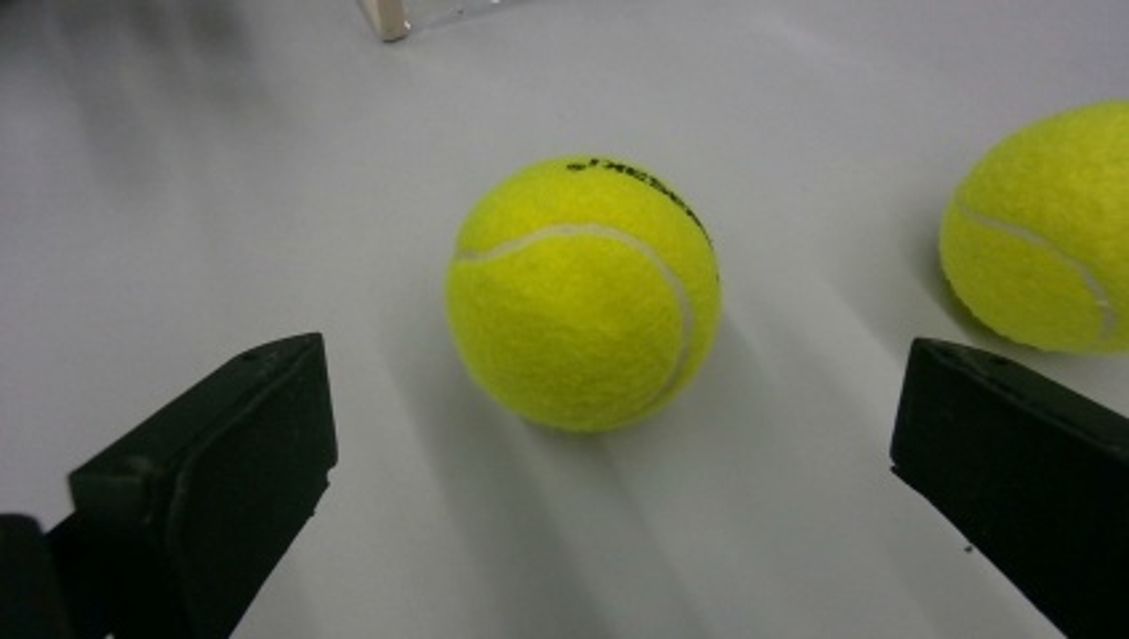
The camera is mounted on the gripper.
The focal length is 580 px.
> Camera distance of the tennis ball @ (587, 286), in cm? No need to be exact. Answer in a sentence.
The camera sees the tennis ball @ (587, 286) at a depth of 11cm.
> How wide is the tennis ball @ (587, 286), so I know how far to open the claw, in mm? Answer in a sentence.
The tennis ball @ (587, 286) measures 60mm across.
